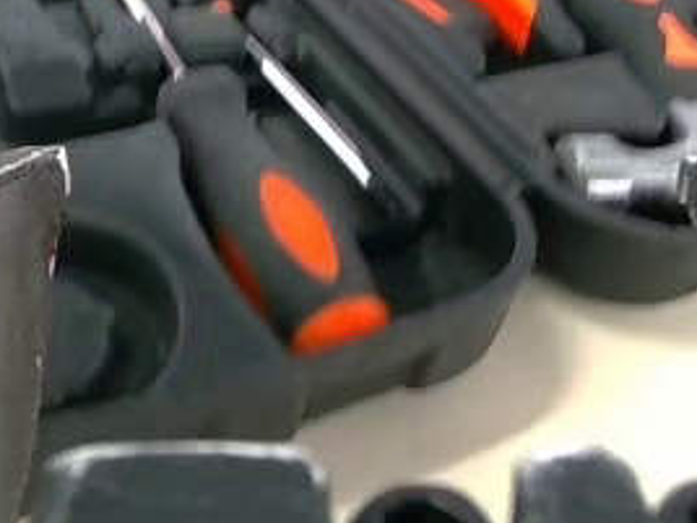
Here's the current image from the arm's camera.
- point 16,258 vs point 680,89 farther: Point 680,89.
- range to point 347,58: 26.6 cm.
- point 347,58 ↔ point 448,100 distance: 3.0 cm.
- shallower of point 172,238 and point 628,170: Point 172,238.
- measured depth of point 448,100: 25.5 cm.
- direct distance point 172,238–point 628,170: 11.1 cm.
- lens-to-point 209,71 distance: 25.1 cm.
